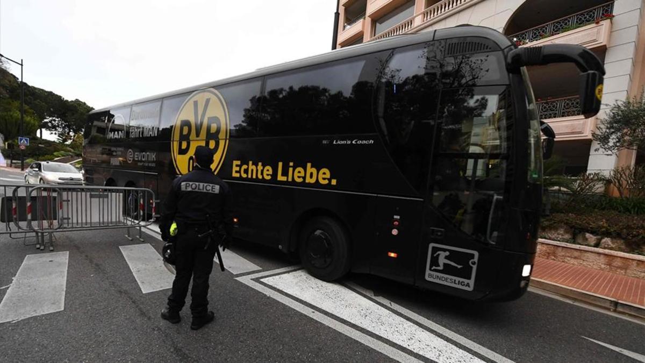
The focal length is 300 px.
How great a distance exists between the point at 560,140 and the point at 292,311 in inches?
458

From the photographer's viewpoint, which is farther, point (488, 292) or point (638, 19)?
point (638, 19)

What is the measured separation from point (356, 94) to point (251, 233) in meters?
3.07

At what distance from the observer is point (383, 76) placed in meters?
3.99

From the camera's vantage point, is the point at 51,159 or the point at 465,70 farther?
the point at 51,159

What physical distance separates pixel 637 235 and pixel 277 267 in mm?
7104

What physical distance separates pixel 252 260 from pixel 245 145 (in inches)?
82.8

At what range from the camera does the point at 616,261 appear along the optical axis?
582 cm

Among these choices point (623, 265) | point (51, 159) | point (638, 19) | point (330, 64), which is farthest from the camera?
point (51, 159)

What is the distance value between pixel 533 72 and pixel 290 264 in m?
12.4

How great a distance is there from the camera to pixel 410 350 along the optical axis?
289 centimetres

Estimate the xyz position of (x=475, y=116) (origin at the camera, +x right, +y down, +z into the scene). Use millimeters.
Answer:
(1735, -729, 3338)

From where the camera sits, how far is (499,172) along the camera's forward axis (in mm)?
3211

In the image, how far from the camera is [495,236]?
127 inches

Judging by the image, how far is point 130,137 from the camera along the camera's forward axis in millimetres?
8789

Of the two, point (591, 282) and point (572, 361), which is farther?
point (591, 282)

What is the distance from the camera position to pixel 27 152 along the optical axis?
123 feet

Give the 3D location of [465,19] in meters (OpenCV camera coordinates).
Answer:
(6.50, -7.34, 13.39)

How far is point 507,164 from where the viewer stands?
10.4 feet

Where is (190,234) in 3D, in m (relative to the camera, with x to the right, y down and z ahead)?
(-1.32, 0.53, 2.95)

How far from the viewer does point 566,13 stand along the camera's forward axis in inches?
489

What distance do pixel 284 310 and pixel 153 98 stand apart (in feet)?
23.9

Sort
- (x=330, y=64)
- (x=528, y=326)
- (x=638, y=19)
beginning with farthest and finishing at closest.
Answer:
1. (x=638, y=19)
2. (x=330, y=64)
3. (x=528, y=326)
